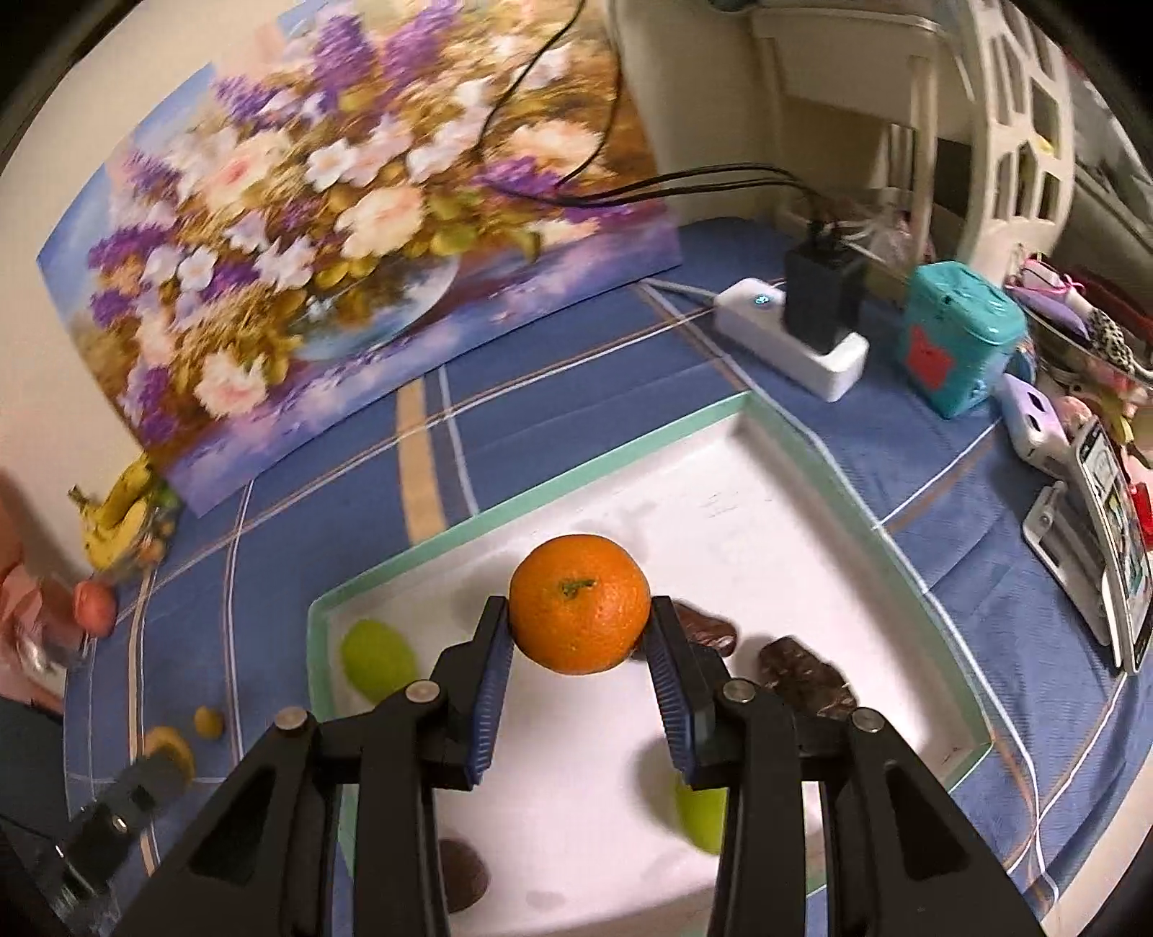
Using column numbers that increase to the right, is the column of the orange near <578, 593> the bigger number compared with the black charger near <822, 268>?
no
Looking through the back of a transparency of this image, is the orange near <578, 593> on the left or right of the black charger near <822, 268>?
right
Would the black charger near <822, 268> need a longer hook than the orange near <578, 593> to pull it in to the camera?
yes
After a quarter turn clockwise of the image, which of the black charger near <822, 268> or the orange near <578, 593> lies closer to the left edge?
the orange
